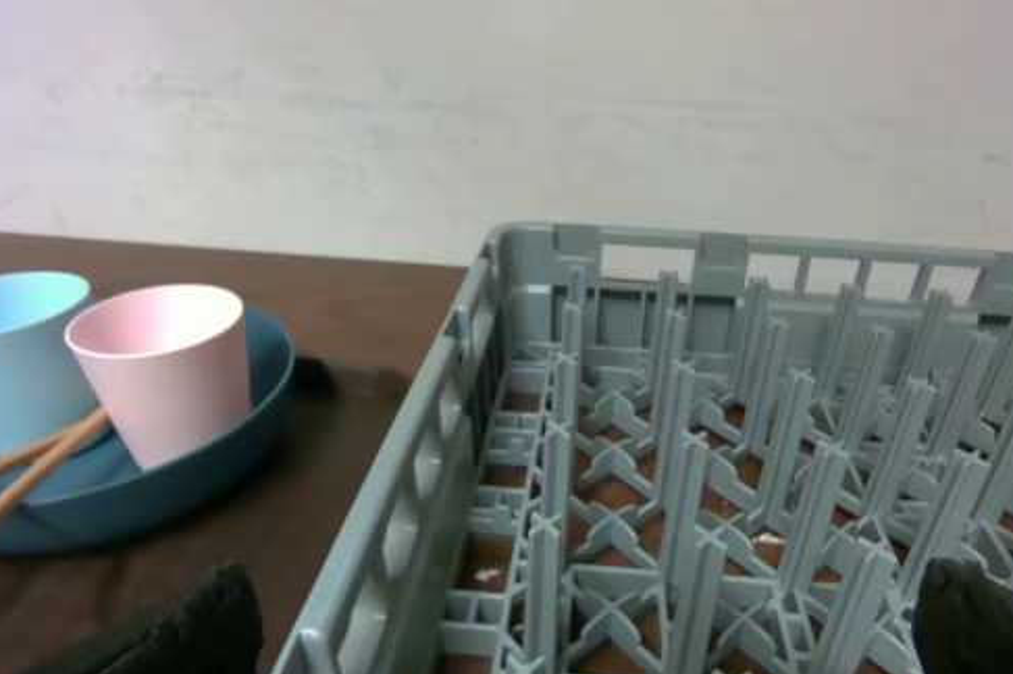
(1) Is it false that the cup sits left of the photo's centre?
Solution: No
(2) Which side should I shove the cup from, right or left, so it slides out of the frame across the closer side edge?
Solution: Right
(3) Which way should the plate @ <100, 502> slide to reach the farther side edge of the photo, left or right?
Solution: Right
(4) If the image were rotated 180 degrees, which side would the plate @ <100, 502> be on, left or right?
Solution: Right
